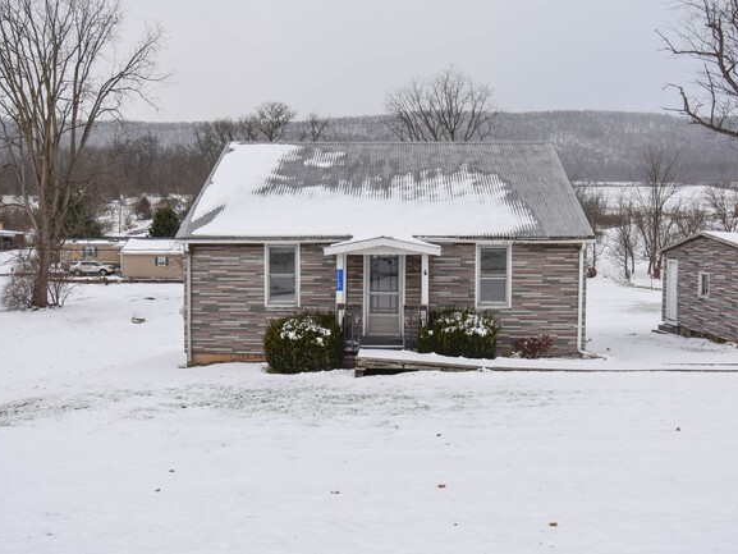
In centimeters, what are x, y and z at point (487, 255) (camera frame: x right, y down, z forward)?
(283, -52, 1627)

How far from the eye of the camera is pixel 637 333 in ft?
75.2

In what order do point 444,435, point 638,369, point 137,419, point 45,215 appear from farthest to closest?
point 45,215, point 638,369, point 137,419, point 444,435

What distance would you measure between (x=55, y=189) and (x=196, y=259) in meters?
20.9

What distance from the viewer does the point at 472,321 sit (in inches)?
586

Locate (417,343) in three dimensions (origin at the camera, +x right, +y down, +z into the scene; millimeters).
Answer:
(1073, 1466, 15110)

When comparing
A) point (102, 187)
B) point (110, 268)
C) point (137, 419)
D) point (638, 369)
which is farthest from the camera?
point (110, 268)

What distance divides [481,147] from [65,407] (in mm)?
12881

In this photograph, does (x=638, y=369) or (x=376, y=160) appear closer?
(x=638, y=369)

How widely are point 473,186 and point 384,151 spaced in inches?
130

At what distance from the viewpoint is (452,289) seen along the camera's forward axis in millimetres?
16236

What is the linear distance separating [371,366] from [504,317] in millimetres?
3849

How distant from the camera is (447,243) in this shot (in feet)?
53.1

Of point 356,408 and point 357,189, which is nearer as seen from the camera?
point 356,408

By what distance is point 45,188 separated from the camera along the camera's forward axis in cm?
3385

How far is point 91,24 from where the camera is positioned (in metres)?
34.1

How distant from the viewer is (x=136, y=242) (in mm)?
52193

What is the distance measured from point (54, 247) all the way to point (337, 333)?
2291 centimetres

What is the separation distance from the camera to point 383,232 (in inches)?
637

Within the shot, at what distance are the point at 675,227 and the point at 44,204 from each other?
51.5 m

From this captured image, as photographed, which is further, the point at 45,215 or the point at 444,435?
the point at 45,215

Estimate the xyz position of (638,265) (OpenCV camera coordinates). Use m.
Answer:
(24.44, -1.04, 61.74)

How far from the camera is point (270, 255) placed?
16.6 m
